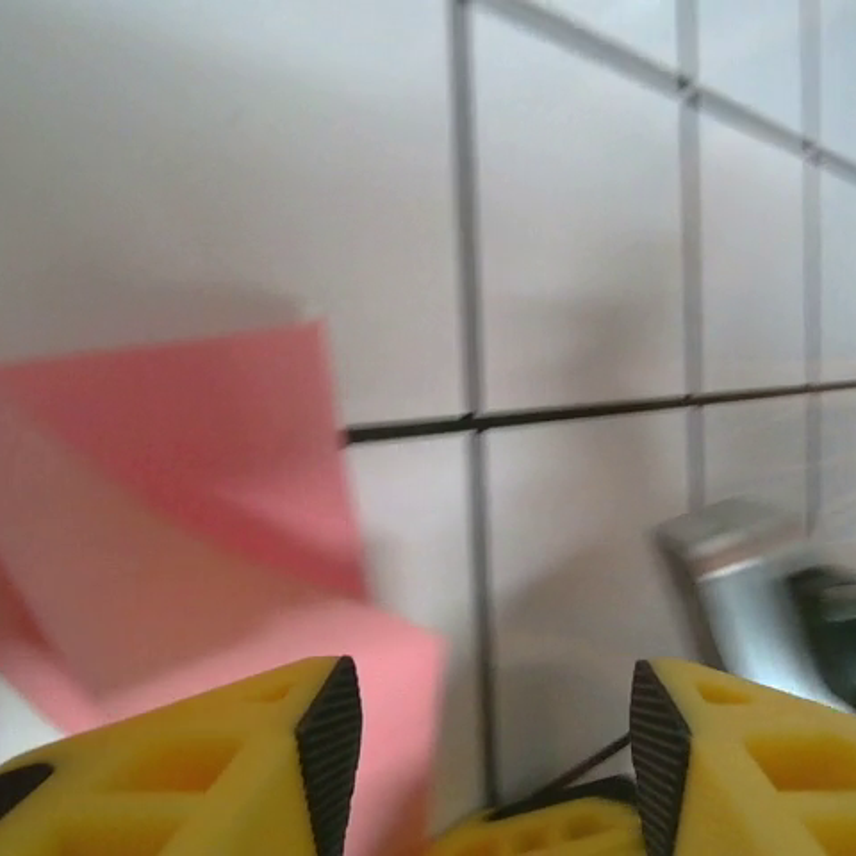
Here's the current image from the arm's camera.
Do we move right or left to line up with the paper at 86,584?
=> left
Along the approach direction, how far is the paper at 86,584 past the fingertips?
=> approx. 18 mm
